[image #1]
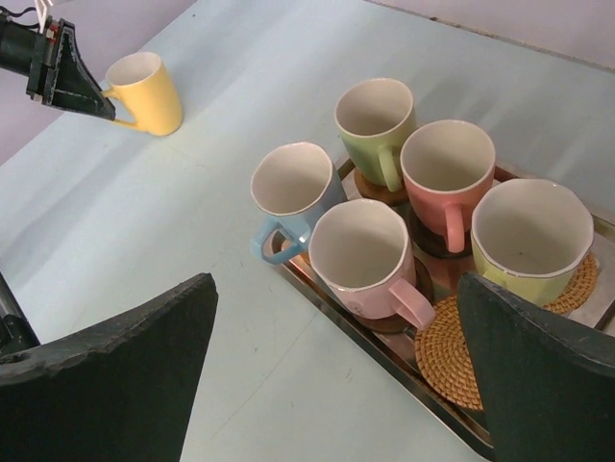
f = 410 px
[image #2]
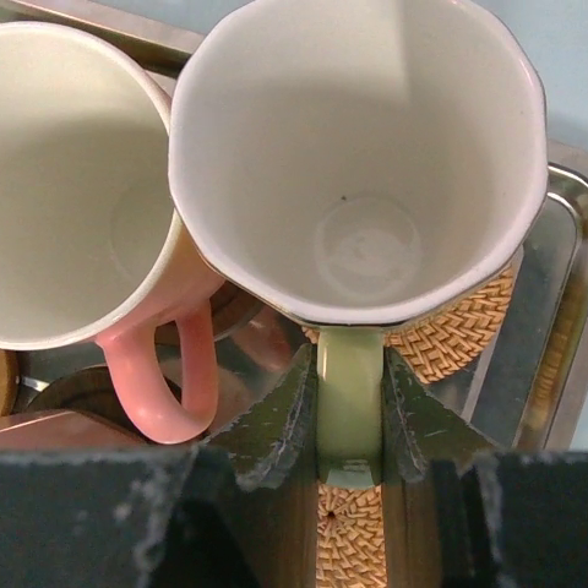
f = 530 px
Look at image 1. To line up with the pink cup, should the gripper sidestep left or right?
Right.
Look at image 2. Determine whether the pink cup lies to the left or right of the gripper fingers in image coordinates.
Left.
